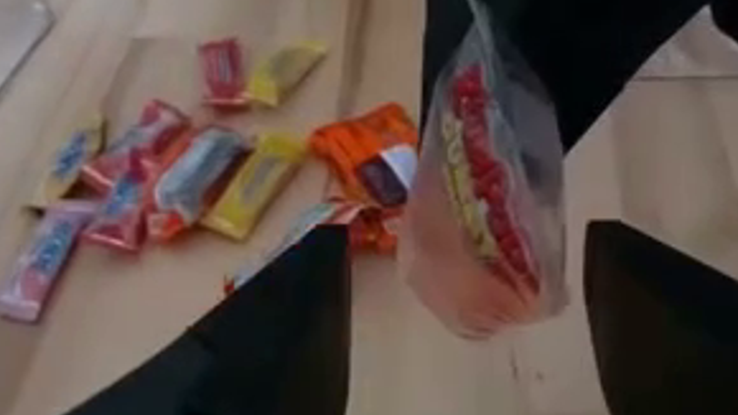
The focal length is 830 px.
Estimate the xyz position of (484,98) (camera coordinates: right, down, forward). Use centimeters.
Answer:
(1.8, -1.7, 12.5)

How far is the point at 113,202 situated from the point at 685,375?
0.343 meters

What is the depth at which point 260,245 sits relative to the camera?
1.221ft

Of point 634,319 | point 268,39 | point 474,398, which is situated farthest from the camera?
point 268,39

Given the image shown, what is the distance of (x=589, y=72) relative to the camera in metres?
0.134

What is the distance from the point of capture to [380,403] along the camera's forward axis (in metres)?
0.315

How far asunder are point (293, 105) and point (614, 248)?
0.348 meters

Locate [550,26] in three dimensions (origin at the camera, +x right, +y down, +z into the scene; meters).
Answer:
(0.029, -0.029, 0.128)

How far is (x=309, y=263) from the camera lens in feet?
0.304

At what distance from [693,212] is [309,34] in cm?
23.5

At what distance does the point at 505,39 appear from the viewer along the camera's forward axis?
127 millimetres

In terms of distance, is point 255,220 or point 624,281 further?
point 255,220

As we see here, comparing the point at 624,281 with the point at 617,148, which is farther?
the point at 617,148

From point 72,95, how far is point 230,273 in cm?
17.6

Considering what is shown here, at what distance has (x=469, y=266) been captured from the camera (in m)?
0.124

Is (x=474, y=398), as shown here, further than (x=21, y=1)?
No

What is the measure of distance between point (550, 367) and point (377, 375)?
0.065 m

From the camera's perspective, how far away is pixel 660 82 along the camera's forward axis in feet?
1.328

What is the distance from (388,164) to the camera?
0.373 meters

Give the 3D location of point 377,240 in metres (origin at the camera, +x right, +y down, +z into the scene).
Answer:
(0.004, 0.013, 0.358)

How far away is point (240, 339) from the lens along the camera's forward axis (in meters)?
0.074

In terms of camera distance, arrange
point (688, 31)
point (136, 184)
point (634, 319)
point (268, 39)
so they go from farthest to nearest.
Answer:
point (268, 39) → point (688, 31) → point (136, 184) → point (634, 319)

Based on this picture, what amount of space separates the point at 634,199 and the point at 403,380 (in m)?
0.130
